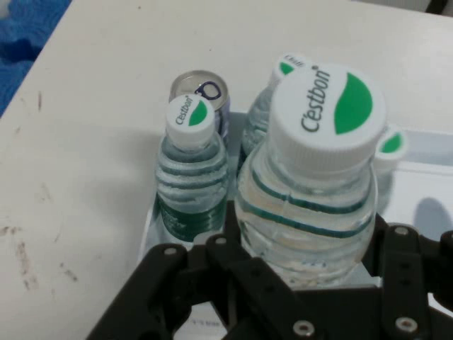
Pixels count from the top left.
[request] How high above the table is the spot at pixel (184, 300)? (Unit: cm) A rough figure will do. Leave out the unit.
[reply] 26
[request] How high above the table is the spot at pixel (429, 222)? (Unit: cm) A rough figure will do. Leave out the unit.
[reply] 8
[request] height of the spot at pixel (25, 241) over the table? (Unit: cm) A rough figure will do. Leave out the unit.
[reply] 0
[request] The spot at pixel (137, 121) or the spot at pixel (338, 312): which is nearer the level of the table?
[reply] spot at pixel (137, 121)
